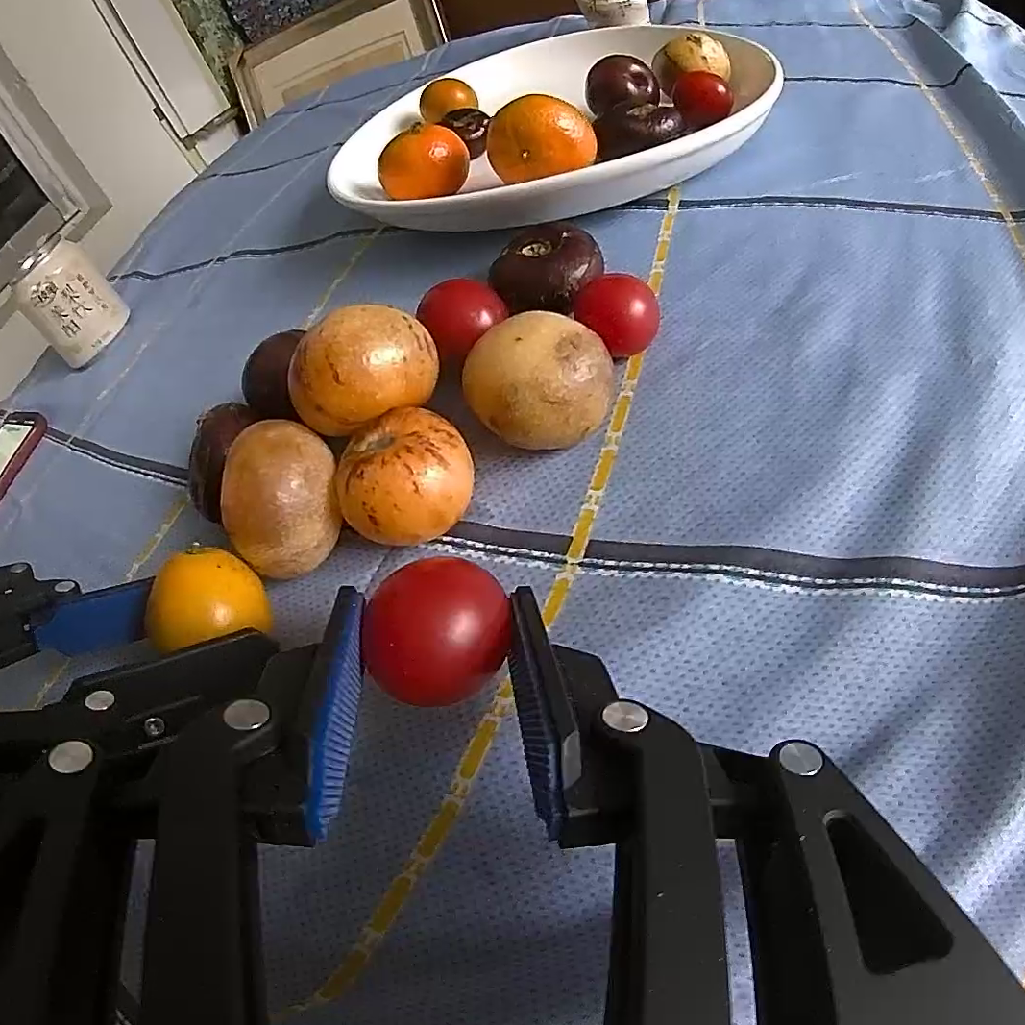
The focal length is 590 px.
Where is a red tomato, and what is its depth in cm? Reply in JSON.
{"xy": [436, 622], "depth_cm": 10.7}
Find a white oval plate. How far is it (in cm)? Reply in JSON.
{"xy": [554, 66], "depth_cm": 34.4}
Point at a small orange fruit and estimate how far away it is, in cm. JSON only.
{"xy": [538, 135], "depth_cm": 21.2}
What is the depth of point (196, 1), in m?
1.221
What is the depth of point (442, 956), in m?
0.088
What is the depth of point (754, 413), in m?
0.149
